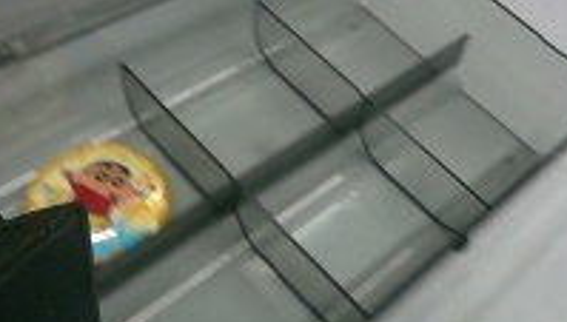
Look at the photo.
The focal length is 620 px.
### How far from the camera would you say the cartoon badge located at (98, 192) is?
~0.204 m

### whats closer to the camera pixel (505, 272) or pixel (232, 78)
pixel (505, 272)

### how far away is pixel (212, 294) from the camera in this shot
~0.194 m

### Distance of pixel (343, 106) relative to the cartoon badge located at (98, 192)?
~0.089 m

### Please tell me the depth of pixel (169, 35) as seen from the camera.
~0.224 m

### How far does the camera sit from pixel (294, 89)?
~0.245 m

